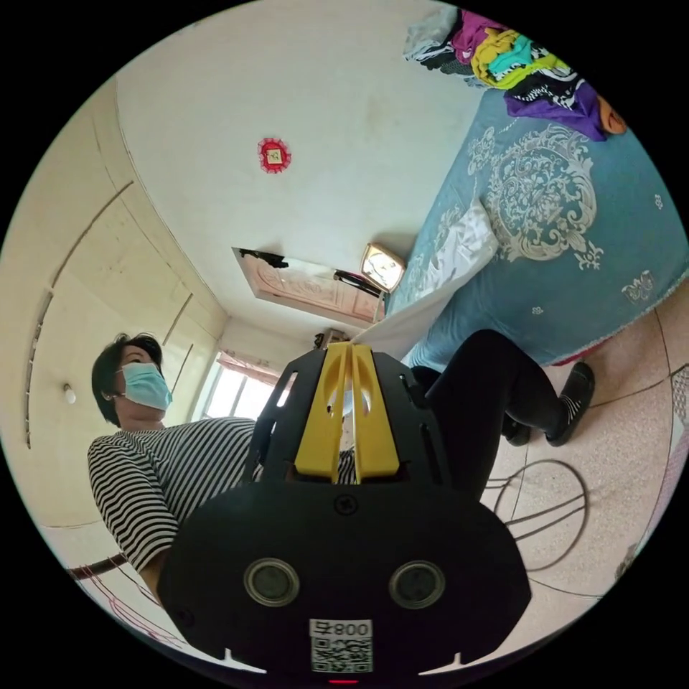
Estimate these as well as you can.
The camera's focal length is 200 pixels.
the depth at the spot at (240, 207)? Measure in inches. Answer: 60.7 inches from the camera.
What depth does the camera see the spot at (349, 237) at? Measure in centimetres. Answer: 169.3 centimetres, roughly.
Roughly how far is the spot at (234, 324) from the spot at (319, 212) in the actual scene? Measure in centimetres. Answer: Best guess: 364.3 centimetres.
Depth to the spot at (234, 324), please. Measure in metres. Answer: The depth is 4.197 metres.
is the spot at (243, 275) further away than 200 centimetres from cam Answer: yes
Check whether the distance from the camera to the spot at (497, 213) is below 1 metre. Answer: yes
